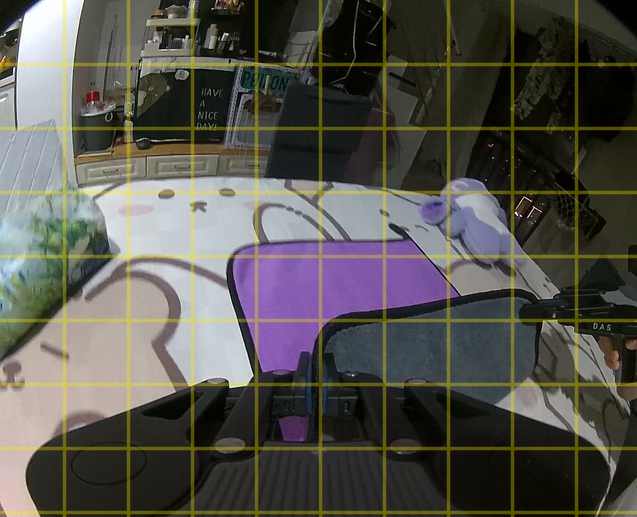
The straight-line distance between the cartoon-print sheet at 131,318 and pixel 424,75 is 2504 mm.
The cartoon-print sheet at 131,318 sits 228 mm from the camera.
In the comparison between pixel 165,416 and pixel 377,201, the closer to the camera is pixel 165,416.
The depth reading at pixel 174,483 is 44 mm.
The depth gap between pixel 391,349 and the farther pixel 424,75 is 1581 mm.
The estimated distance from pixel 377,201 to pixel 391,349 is 410 mm.
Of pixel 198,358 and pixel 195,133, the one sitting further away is pixel 195,133.
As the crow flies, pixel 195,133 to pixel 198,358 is 1918 mm.
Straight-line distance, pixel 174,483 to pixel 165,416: 34 mm.
